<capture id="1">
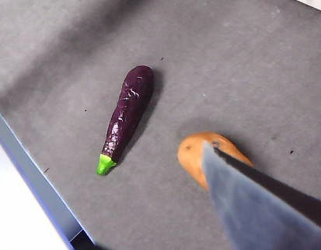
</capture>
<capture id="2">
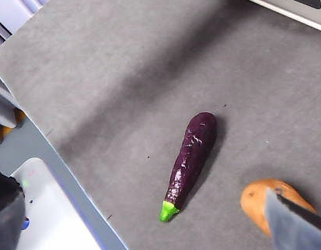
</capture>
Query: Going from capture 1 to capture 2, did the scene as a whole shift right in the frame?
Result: yes
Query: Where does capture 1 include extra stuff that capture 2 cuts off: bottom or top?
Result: bottom
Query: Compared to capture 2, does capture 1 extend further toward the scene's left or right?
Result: right
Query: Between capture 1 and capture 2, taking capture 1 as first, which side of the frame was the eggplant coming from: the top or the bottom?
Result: the top
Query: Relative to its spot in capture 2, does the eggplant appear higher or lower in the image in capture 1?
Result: higher
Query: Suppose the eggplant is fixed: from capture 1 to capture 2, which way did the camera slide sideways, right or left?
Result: left
